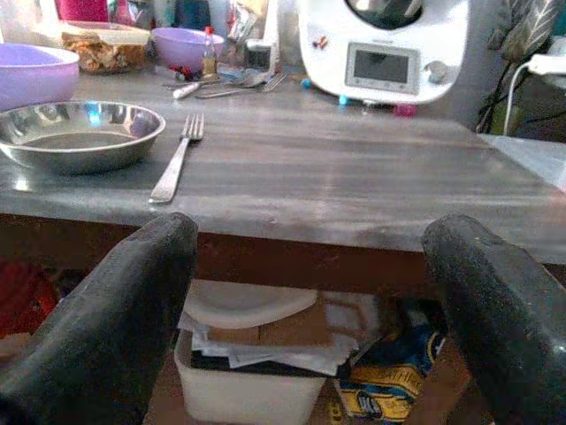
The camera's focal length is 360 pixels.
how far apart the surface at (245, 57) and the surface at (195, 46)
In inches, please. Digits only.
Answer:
5.1
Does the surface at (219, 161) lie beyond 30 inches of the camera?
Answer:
No.
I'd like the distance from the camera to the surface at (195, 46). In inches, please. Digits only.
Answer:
25.6
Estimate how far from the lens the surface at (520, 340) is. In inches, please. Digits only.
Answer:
2.4
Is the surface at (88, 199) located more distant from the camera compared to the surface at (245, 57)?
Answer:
No.
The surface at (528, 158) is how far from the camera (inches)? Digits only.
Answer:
18.7
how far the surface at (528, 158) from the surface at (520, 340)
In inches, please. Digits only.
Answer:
20.2
